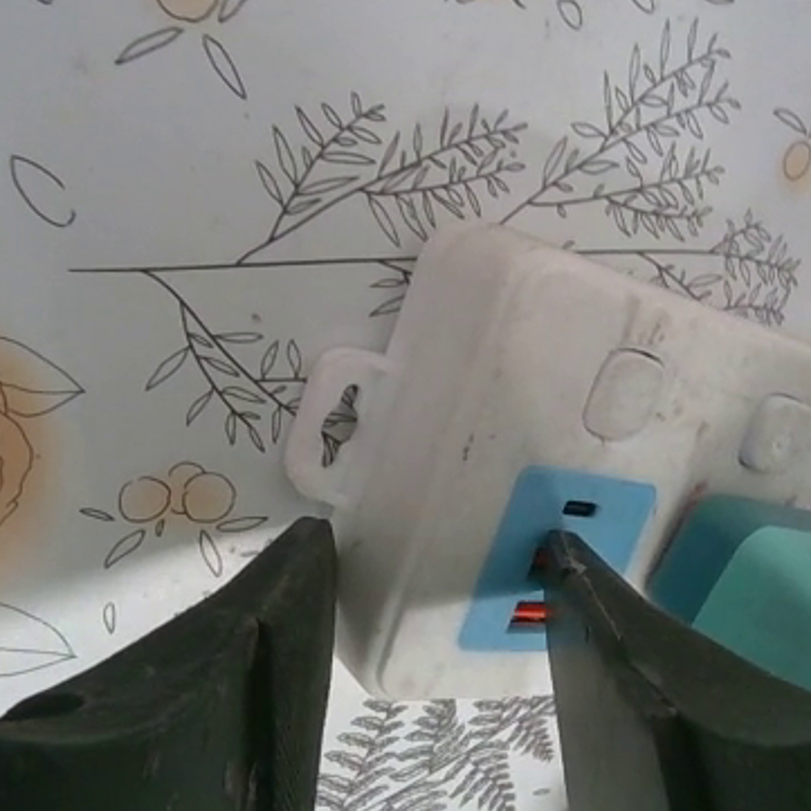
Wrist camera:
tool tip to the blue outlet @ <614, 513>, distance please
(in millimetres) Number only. 31
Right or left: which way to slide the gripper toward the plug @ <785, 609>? right
